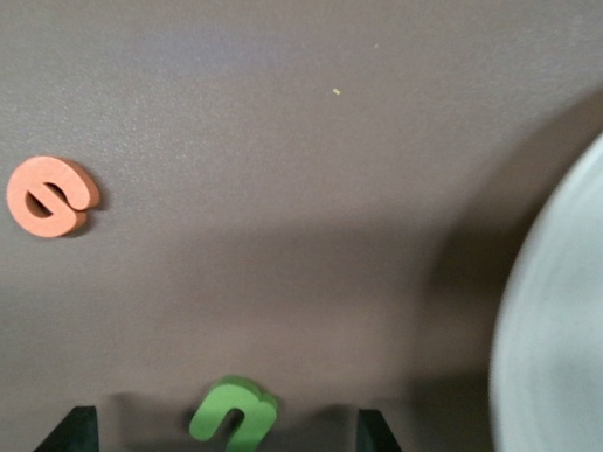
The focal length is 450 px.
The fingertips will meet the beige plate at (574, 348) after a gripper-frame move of 11 centimetres right, 3 centimetres up and 2 centimetres back.
